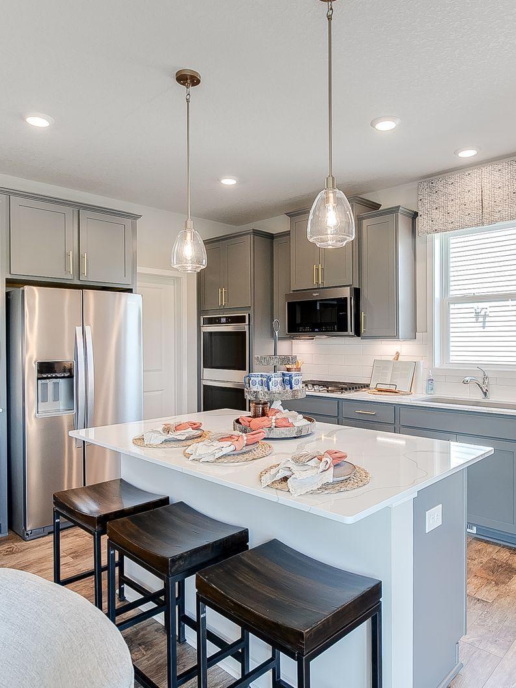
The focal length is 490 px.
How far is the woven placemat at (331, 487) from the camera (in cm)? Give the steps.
Opposite edges: (257, 478), (371, 479)
Physical span: about 35.3 cm
Span in the image = sqrt((371 - 257)^2 + (479 - 478)^2) = 114 px
Distance = focal length * physical span / span in the image = 490 * 35.3 / 114 = 151.7 cm
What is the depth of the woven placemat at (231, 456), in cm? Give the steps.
Opposite edges: (184, 451), (271, 452)
Physical span: about 33.9 cm
Span in the image = sqrt((271 - 184)^2 + (452 - 451)^2) = 87 px
Distance = focal length * physical span / span in the image = 490 * 33.9 / 87 = 190.9 cm
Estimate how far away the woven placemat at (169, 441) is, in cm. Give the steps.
Opposite edges: (132, 443), (207, 438)
Physical span: about 32.9 cm
Span in the image = sqrt((207 - 132)^2 + (443 - 438)^2) = 75 px
Distance = focal length * physical span / span in the image = 490 * 32.9 / 75 = 214.9 cm
